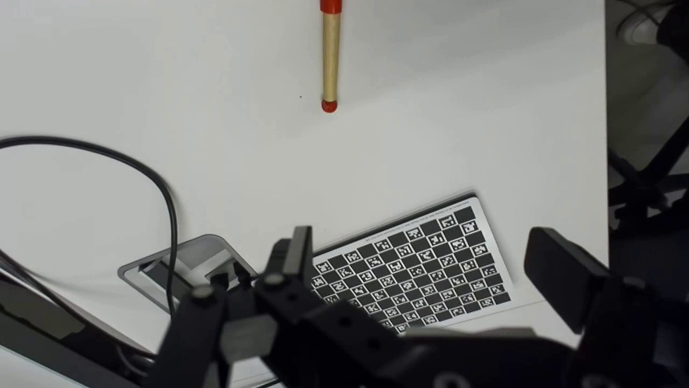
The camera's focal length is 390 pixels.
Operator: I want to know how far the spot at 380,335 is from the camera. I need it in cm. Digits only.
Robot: 8.7
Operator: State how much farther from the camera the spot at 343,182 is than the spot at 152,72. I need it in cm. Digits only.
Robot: 8.2
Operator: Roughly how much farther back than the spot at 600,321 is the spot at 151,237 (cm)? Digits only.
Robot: 35.6
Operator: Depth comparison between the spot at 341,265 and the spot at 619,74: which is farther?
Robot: spot at 619,74
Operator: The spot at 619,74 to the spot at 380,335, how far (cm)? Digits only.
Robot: 140.4
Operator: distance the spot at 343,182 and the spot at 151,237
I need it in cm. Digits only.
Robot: 22.8
